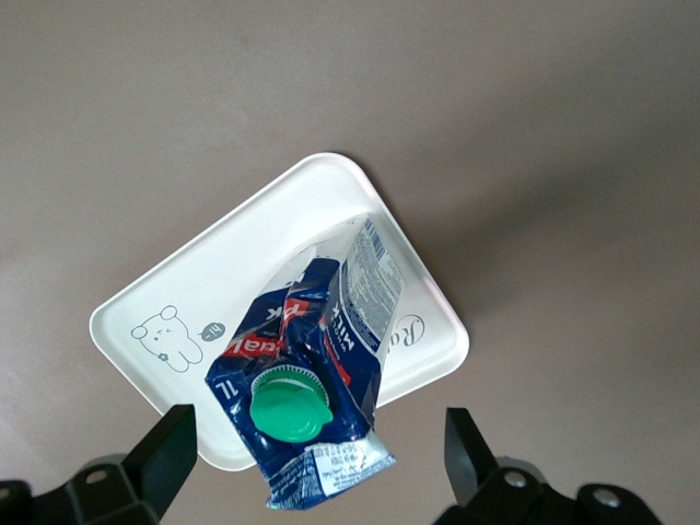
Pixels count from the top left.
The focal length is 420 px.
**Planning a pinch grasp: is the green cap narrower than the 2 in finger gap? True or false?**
true

